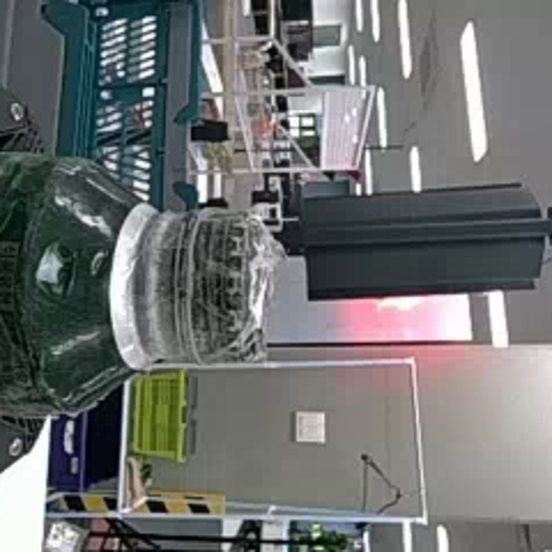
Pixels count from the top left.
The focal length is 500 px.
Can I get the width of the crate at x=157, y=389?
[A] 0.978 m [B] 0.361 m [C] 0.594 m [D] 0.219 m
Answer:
[D]
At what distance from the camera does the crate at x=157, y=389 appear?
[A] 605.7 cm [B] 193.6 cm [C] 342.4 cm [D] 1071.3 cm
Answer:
[B]
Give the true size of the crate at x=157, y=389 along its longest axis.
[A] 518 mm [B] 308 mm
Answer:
[B]
